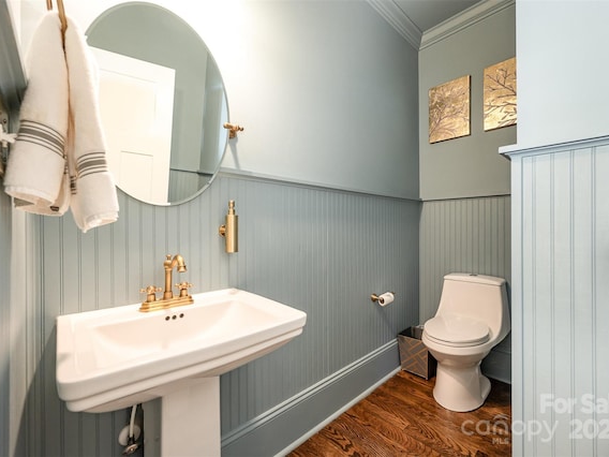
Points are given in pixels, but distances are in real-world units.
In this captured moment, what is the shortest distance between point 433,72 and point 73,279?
8.68 ft

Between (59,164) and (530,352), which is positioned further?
(530,352)

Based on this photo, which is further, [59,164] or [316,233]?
[316,233]

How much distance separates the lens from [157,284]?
1.02 metres

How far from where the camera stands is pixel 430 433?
57.8 inches

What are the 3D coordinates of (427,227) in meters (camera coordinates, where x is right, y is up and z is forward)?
(1.01, 0.00, 2.33)

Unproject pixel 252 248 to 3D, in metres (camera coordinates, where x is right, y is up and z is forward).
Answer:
(-0.23, -0.09, 1.28)

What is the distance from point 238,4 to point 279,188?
807 millimetres

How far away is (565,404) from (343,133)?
154 cm

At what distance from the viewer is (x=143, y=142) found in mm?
1022

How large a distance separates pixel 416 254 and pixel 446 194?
0.53m

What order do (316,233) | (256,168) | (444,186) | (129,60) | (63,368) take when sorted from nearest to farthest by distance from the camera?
(63,368) → (129,60) → (256,168) → (316,233) → (444,186)

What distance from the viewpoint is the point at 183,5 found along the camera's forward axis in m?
1.08

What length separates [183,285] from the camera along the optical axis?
1.01 metres

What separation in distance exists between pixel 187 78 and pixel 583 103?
1386 millimetres

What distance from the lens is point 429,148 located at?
2318 mm

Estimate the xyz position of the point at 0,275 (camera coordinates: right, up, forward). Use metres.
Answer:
(-0.56, -0.09, 0.54)

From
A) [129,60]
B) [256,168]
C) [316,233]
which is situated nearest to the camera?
[129,60]

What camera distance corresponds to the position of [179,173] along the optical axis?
1.09 m

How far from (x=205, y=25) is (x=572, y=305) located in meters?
1.68

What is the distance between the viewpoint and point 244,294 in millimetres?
1122

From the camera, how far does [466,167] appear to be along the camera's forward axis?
6.91 feet

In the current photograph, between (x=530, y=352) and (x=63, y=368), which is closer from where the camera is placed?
(x=63, y=368)
